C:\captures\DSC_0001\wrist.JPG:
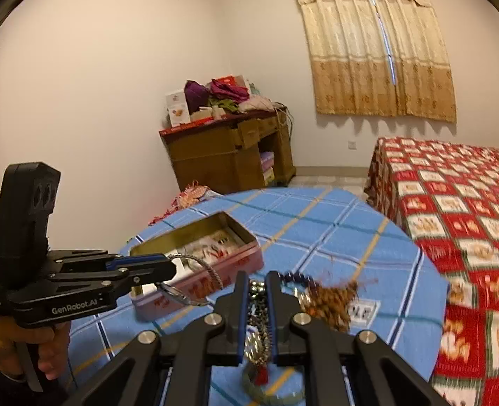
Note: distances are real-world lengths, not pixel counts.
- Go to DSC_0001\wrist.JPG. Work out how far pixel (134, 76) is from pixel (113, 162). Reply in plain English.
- Roughly 2.0 feet.
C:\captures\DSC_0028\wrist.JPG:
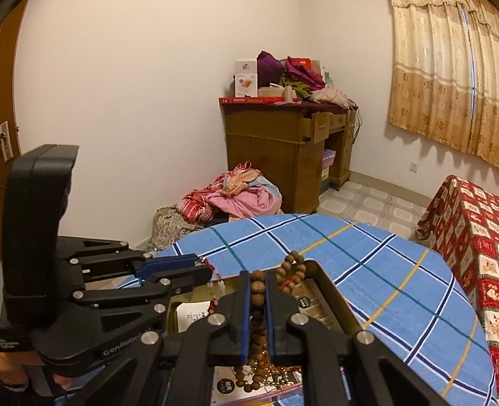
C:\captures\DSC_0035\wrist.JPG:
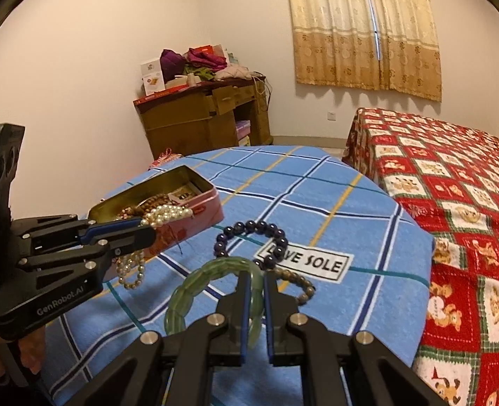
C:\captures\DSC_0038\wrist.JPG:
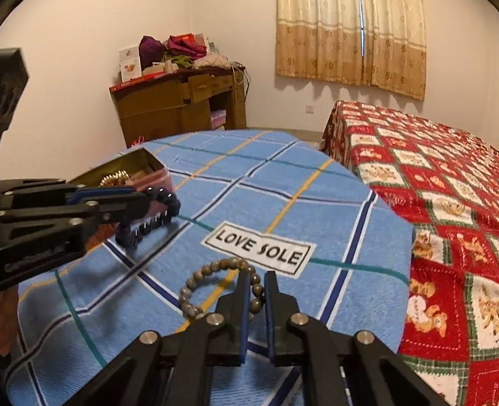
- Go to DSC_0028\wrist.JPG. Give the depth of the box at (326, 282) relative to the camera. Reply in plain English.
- Approximately 0.8 feet.
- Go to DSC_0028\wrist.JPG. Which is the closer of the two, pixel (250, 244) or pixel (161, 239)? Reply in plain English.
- Pixel (250, 244) sits closer.
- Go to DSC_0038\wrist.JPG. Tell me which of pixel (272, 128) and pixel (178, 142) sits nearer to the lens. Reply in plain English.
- Pixel (178, 142) is nearer.
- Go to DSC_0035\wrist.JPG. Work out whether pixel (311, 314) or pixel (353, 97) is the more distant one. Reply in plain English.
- Pixel (353, 97) is deeper.
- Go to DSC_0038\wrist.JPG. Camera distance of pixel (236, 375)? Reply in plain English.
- Estimated at 0.3 feet.
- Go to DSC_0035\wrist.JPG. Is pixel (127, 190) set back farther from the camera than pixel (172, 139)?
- no
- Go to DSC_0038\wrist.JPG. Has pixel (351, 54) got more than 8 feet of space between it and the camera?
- no
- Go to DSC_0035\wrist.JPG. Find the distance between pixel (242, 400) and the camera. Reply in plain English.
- Roughly 0.3 feet.
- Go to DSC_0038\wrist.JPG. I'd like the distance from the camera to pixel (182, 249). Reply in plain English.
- Approximately 0.6 feet.
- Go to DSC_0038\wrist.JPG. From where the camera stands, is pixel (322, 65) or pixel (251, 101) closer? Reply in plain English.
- Pixel (322, 65) is the nearer one.
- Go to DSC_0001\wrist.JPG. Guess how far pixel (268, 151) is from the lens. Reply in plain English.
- Approximately 6.6 feet.
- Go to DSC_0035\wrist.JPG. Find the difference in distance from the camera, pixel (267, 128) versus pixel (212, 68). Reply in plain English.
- About 2.5 feet further away.
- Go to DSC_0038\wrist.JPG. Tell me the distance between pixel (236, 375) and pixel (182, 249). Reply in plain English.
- 0.4 feet or so.
